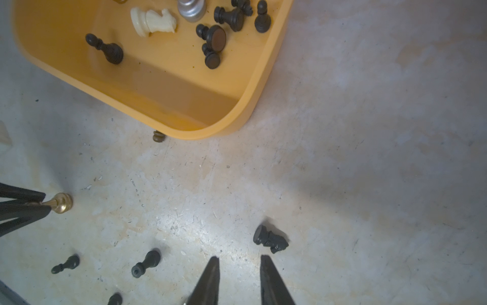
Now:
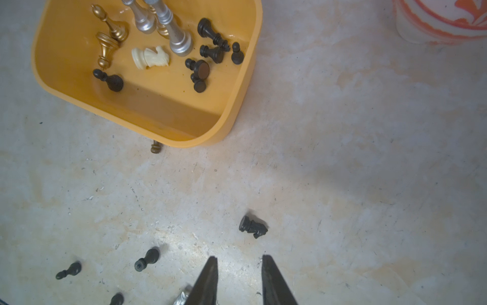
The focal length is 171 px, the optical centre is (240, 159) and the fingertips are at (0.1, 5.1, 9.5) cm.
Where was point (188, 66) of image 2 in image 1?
[199, 34]
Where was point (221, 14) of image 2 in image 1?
out of view
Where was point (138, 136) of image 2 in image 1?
[139, 121]
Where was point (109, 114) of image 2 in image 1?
[104, 95]
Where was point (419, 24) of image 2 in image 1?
out of view
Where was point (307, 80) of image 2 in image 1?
[354, 55]
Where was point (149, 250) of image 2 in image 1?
[149, 251]
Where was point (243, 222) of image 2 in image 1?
[259, 233]
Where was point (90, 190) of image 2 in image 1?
[88, 179]
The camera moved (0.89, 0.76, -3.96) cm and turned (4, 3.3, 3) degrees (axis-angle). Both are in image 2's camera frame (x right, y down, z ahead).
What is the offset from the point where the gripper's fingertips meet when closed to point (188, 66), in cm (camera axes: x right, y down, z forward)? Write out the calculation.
Match in image 1: (199, 34)
Lens distortion: small
With the camera's turn undone = (199, 34) rotated by (-4, -3.3, -3) degrees = (185, 52)
Disparity in y = 52 - 66 = -14 px
Pixels from centre = 52 - 159 = -107 px
Depth = (focal length * move down - pixels from centre * move ahead) / disparity = (171 * 0.76 - (-107) * (-3.96)) / (-14) = (129.96 - 423.72) / (-14) = -293.76 / (-14) = 21.0 cm
Right of the camera ≈ -6.5 cm
Down from the camera ≈ -10.7 cm
From the fingertips = (right, down, depth) - fingertips = (-6.5, -10.7, 21.0) - (0.1, 5.1, 9.5) = (-6.6, -15.8, 11.5) cm
Would the fingertips close on that exact spot? no
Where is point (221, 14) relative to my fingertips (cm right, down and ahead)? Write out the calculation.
Match in image 1: out of view, so can't triangulate
Depth by eye ≈ 20.9 cm
Right of the camera ≈ -2.3 cm
Down from the camera ≈ -16.5 cm
From the fingertips = (right, down, depth) - fingertips = (-2.3, -16.5, 20.9) - (0.1, 5.1, 9.5) = (-2.4, -21.6, 11.4) cm
Would the fingertips close on that exact spot? no
